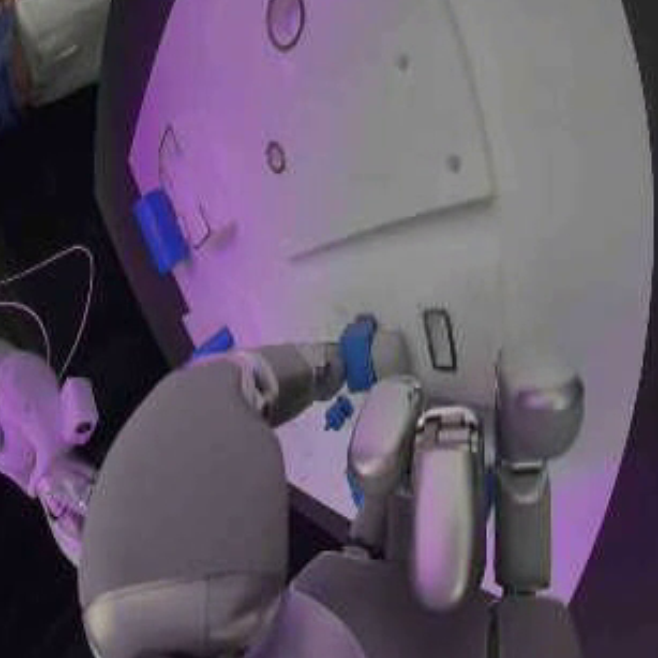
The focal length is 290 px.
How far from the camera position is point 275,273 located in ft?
0.600

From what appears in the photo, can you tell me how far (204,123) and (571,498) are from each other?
0.874 ft

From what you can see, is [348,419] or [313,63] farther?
[348,419]

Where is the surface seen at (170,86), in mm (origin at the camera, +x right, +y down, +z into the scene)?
(-114, -147, 175)

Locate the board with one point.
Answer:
[459,67]

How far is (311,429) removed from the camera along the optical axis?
25.3cm

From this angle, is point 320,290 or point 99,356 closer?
point 320,290

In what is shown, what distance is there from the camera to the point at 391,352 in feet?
0.406

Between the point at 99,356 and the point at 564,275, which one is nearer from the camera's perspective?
the point at 564,275

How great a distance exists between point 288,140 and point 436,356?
10.2 centimetres

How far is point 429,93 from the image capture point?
8.1cm

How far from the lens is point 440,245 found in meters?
0.105

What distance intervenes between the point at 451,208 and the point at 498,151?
24 mm

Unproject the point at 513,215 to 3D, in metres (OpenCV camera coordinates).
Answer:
(0.060, -0.032, 0.085)

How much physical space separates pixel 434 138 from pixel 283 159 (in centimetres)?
7.3

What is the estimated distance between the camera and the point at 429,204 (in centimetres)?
9.7

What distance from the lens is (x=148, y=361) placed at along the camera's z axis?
611 millimetres

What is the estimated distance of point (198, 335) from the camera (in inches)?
13.22
